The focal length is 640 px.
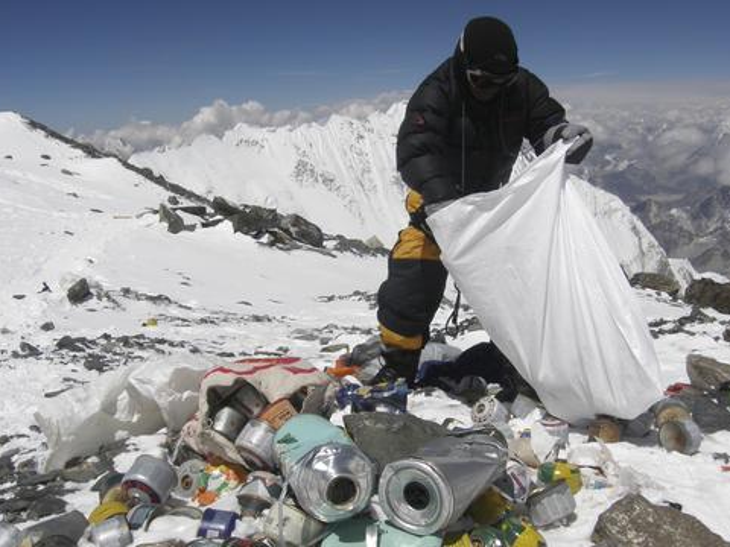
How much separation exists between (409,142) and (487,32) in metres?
0.87

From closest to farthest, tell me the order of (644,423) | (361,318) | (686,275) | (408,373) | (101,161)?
(644,423) → (408,373) → (361,318) → (101,161) → (686,275)

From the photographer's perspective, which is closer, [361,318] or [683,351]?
[683,351]

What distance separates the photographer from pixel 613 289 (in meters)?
3.92

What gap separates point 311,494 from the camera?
2.86 meters

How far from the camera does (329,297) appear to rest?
48.5 ft

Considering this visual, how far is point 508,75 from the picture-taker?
13.8ft

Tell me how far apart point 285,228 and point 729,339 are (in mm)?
14640

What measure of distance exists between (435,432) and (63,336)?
6.28m

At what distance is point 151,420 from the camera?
14.9ft

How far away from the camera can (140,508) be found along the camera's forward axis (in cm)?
333

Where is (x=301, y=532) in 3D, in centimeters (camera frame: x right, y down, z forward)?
(-28, 114, 286)

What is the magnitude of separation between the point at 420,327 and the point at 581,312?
130cm

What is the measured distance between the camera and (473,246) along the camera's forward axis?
4.17m

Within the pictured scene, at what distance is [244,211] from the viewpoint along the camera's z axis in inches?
779

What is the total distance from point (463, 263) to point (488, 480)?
1644 millimetres

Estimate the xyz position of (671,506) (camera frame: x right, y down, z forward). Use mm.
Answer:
(1503, 1145, 3084)

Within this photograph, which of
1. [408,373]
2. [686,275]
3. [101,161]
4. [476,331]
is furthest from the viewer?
[686,275]

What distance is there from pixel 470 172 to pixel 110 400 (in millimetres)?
2988

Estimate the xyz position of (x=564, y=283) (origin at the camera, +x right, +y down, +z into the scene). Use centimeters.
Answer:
(124, 6, 394)

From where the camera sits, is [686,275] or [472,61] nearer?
[472,61]

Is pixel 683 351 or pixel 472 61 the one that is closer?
pixel 472 61

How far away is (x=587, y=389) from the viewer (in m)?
3.90
